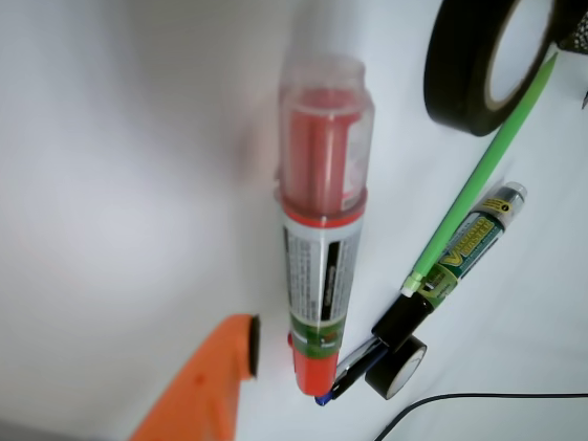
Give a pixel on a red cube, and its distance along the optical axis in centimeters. The camera can't see the red cube from here.
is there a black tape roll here yes
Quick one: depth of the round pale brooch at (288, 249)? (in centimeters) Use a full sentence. There isn't a round pale brooch in this view.
